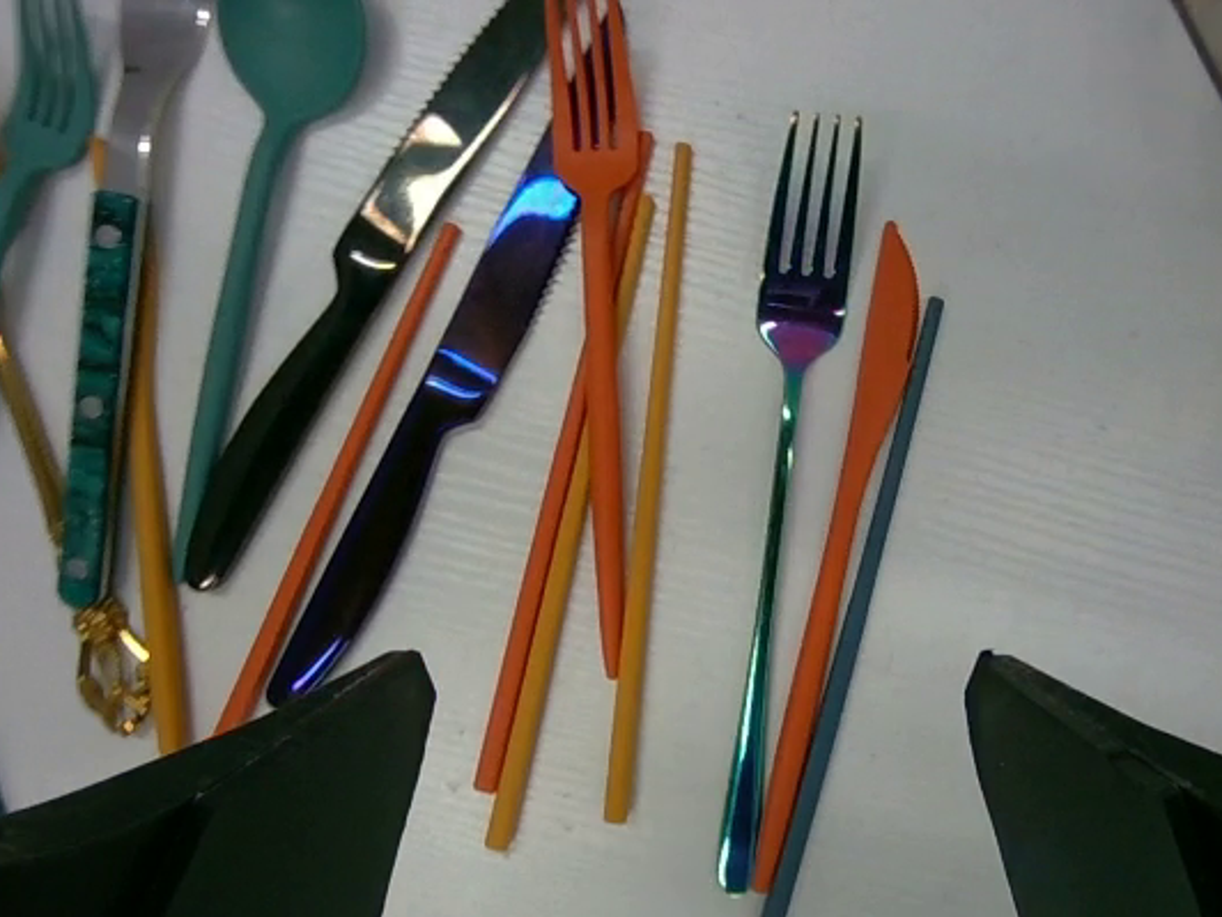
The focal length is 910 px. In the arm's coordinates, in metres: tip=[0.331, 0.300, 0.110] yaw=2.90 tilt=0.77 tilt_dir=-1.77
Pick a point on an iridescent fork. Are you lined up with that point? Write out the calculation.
Iridescent fork: pixel (775, 529)
Spot straight below the gripper: (717, 588)
Offset right in the picture: about 0.016 m
Offset up in the picture: about 0.016 m
Picture right, in the arm's axes = (cos(yaw), sin(yaw)) = (cos(2.90), sin(2.90)) = (-0.971, 0.239)
Picture up, in the arm's axes = (-sin(yaw), cos(yaw)) = (-0.239, -0.971)
Move = offset right * picture right + offset up * picture up = 0.016 * (-0.971, 0.239) + 0.016 * (-0.239, -0.971) = (-0.019, -0.012) m
New position = tip + move = (0.331, 0.300) + (-0.019, -0.012) = (0.312, 0.288) m
Length of the move = sqrt((-0.019)^2 + (-0.012)^2) = 0.022 m
Lined up (within 0.02 m)? 0.022 >= 0.02, so no
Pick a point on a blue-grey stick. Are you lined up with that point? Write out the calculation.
Blue-grey stick: pixel (851, 623)
Spot straight below the gripper: (717, 588)
Offset right in the picture: about 0.036 m
Offset up in the picture: about -0.010 m
Picture right, in the arm's axes = (cos(yaw), sin(yaw)) = (cos(2.90), sin(2.90)) = (-0.971, 0.239)
Picture up, in the arm's axes = (-sin(yaw), cos(yaw)) = (-0.239, -0.971)
Move = offset right * picture right + offset up * picture up = 0.036 * (-0.971, 0.239) + (-0.010) * (-0.239, -0.971) = (-0.033, 0.018) m
New position = tip + move = (0.331, 0.300) + (-0.033, 0.018) = (0.298, 0.318) m
Length of the move = sqrt((-0.033)^2 + 0.018^2) = 0.038 m
Lined up (within 0.02 m)? 0.038 >= 0.02, so no
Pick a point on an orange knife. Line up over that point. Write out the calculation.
Orange knife: pixel (851, 509)
Spot straight below the gripper: (717, 588)
Offset right in the picture: about 0.037 m
Offset up in the picture: about 0.022 m
Picture right, in the arm's axes = (cos(yaw), sin(yaw)) = (cos(2.90), sin(2.90)) = (-0.971, 0.239)
Picture up, in the arm's axes = (-sin(yaw), cos(yaw)) = (-0.239, -0.971)
Move = offset right * picture right + offset up * picture up = 0.037 * (-0.971, 0.239) + 0.022 * (-0.239, -0.971) = (-0.041, -0.013) m
New position = tip + move = (0.331, 0.300) + (-0.041, -0.013) = (0.290, 0.287) m
Length of the move = sqrt((-0.041)^2 + (-0.013)^2) = 0.043 m
Lined up before the move (within 0.02 m)? 0.043 >= 0.02, so no
